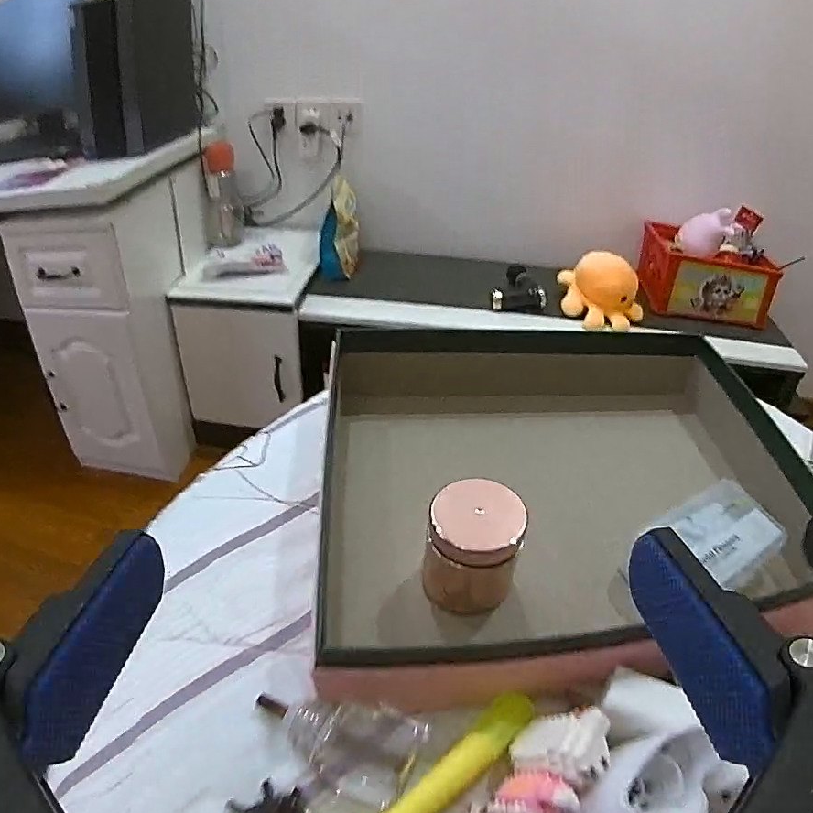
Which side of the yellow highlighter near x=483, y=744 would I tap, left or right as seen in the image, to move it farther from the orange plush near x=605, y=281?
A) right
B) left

A) right

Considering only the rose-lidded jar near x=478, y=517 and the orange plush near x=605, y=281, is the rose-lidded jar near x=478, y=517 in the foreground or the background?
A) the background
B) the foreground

B) the foreground

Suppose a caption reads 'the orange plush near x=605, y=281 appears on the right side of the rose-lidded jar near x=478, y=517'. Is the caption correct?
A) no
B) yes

B) yes

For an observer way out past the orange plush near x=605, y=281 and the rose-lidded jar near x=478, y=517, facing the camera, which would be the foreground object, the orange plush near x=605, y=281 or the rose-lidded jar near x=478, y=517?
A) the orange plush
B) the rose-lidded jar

A) the orange plush

